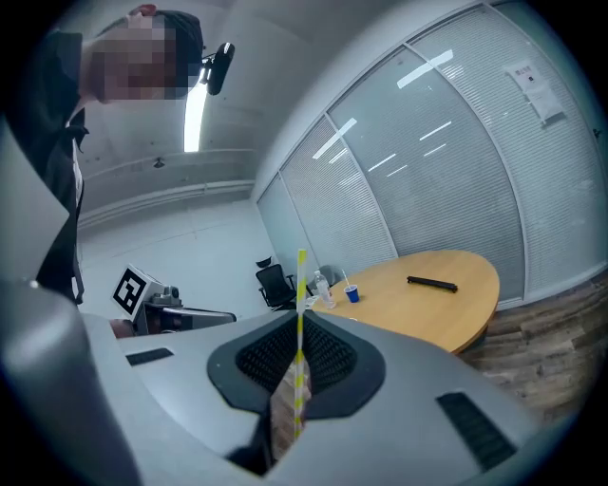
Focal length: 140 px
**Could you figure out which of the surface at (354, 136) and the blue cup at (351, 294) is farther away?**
The surface at (354, 136).

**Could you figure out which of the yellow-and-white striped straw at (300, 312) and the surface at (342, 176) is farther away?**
The surface at (342, 176).

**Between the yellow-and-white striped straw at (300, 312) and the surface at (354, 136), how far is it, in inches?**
About 62.2 inches.

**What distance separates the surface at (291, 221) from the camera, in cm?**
About 229.7 centimetres.

